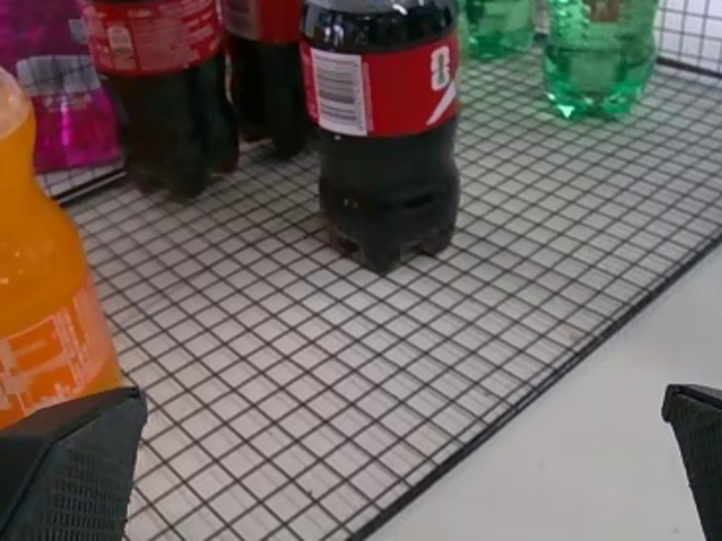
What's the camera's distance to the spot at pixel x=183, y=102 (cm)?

Close to 36.9 centimetres.

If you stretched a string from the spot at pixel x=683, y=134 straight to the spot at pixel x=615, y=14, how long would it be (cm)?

roughly 7.6 centimetres

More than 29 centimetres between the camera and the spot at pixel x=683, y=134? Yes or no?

yes

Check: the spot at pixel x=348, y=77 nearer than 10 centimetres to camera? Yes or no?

no

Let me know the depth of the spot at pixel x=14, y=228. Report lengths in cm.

21.7 centimetres or so.

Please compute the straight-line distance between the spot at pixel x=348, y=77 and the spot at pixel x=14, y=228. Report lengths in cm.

roughly 13.5 centimetres

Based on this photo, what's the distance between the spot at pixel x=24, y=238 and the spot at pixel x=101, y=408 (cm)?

The distance is about 14.7 centimetres.

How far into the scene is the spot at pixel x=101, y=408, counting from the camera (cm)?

I'd say 9.1 centimetres.

